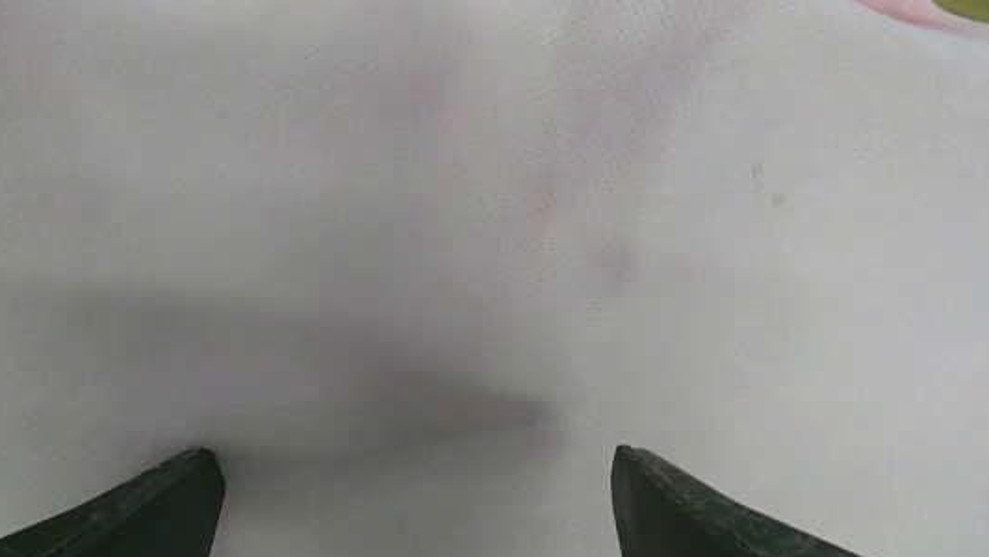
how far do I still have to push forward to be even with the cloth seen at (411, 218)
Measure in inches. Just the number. 1.5
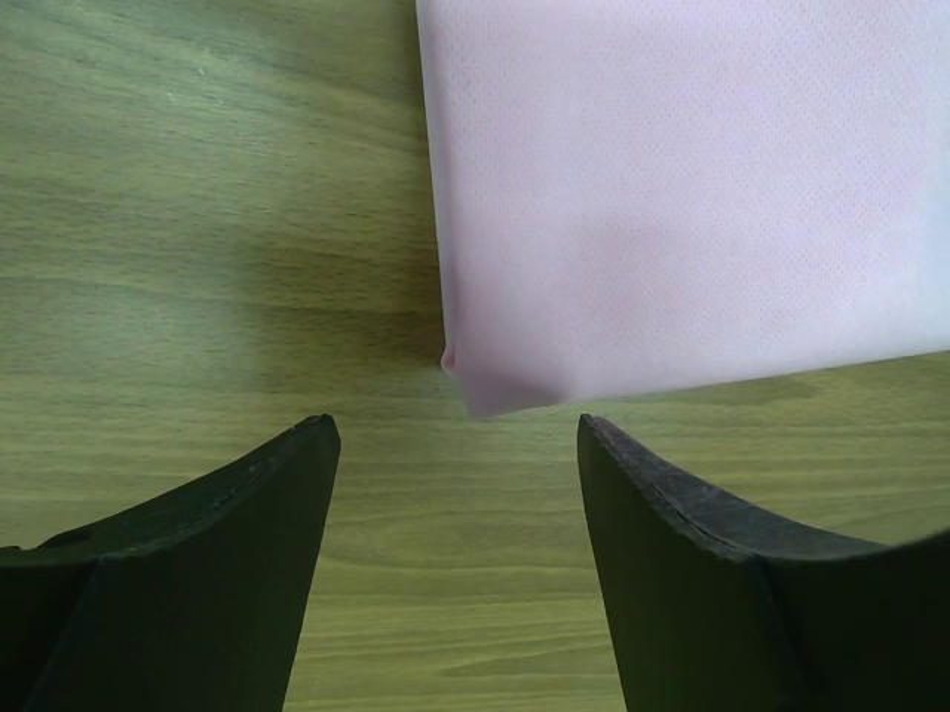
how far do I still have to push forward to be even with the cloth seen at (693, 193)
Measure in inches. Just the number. 1.8
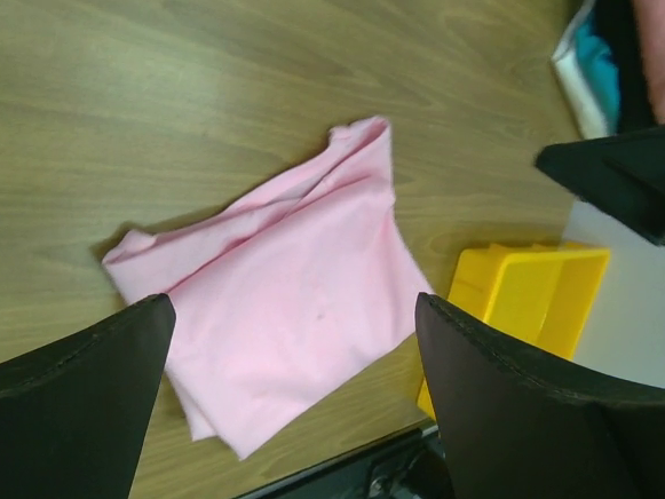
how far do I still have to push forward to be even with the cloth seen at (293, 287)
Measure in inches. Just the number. 4.6
